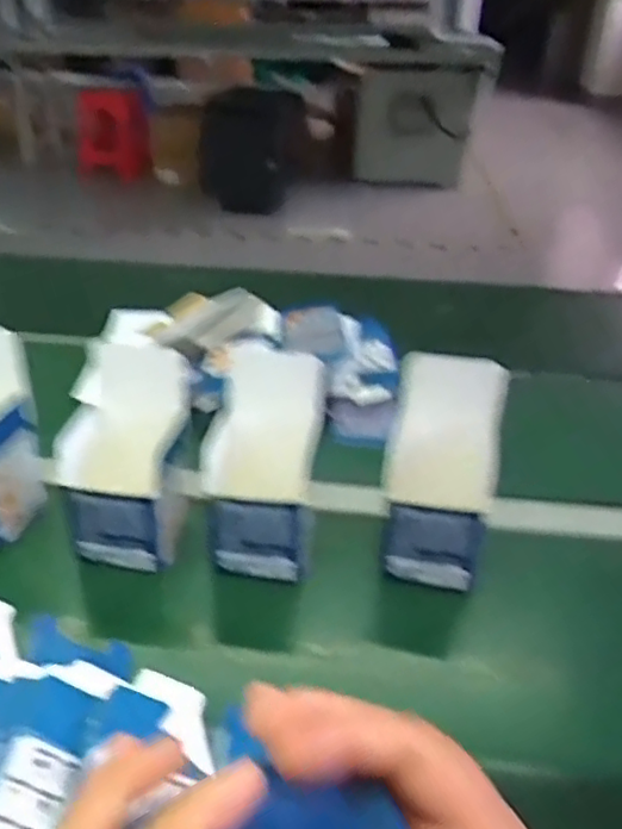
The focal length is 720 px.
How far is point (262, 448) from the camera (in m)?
0.568
